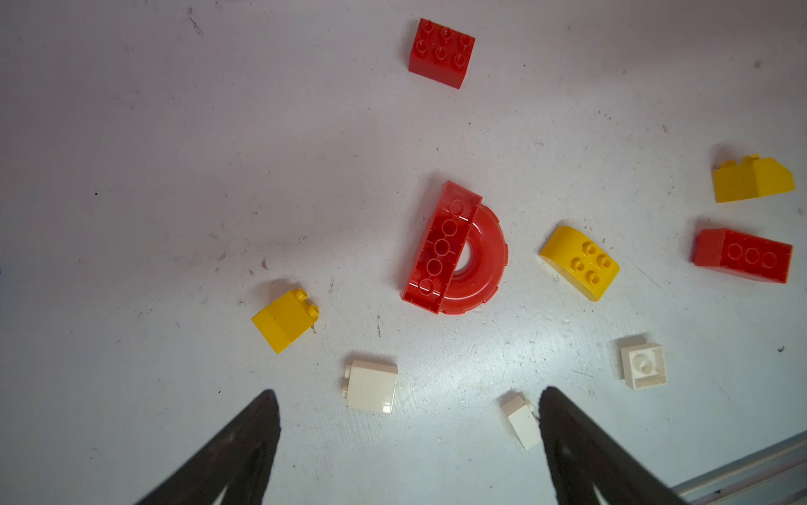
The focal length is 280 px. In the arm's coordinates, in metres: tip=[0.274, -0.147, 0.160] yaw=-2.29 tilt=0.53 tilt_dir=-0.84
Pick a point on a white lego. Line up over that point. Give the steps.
White lego: at (368, 392)
Going straight down, the gripper lands at: (392, 321)
Offset right in the picture ≈ -0.020 m
Offset up in the picture ≈ -0.050 m
Picture right, in the arm's axes = (cos(yaw), sin(yaw)) = (cos(-2.29), sin(-2.29)) = (-0.659, -0.752)
Picture up, in the arm's axes = (-sin(yaw), cos(yaw)) = (0.752, -0.659)
Move = offset right × picture right + offset up × picture up = -0.020 × (-0.659, -0.752) + (-0.050) × (0.752, -0.659) = (-0.024, 0.048) m
New position = tip + move = (0.274, -0.147) + (-0.024, 0.048) = (0.250, -0.099) m
Length of the move = √((-0.024)² + 0.048²) = 0.054 m
Already lined up (within 0.02 m)? 0.054 ≥ 0.02, so no
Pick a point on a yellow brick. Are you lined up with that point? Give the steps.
Yellow brick: at (581, 261)
Going straight down, the gripper lands at: (392, 321)
Offset right in the picture ≈ 0.153 m
Offset up in the picture ≈ 0.046 m
Picture right, in the arm's axes = (cos(yaw), sin(yaw)) = (cos(-2.29), sin(-2.29)) = (-0.659, -0.752)
Picture up, in the arm's axes = (-sin(yaw), cos(yaw)) = (0.752, -0.659)
Move = offset right × picture right + offset up × picture up = 0.153 × (-0.659, -0.752) + 0.046 × (0.752, -0.659) = (-0.066, -0.145) m
New position = tip + move = (0.274, -0.147) + (-0.066, -0.145) = (0.208, -0.292) m
Length of the move = √((-0.066)² + (-0.145)²) = 0.159 m
Lined up (within 0.02 m)? 0.159 ≥ 0.02, so no
